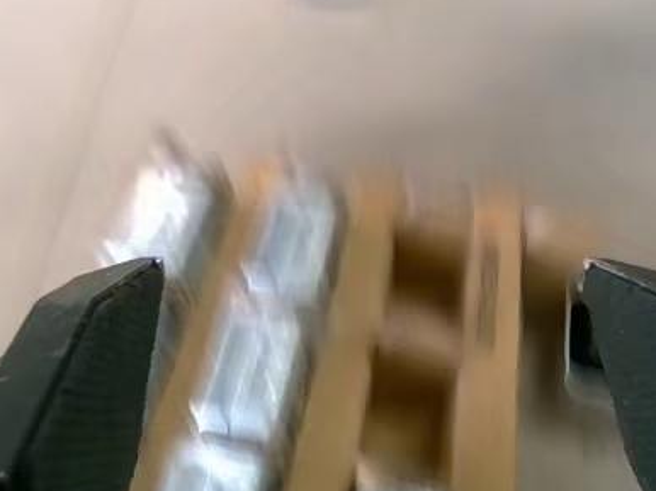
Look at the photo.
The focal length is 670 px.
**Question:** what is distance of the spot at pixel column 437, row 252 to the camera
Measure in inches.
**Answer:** 8.5 in

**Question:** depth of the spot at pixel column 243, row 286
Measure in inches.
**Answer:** 7.3 in

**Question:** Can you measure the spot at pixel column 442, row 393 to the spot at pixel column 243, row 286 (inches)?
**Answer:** 2.4 in

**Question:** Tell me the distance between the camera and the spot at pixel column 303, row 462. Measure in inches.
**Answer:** 6.6 in

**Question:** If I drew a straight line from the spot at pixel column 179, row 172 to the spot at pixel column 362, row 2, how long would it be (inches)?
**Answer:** 7.2 in

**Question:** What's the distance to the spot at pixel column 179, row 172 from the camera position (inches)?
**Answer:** 8.2 in

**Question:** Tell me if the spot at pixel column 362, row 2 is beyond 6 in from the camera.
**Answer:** yes

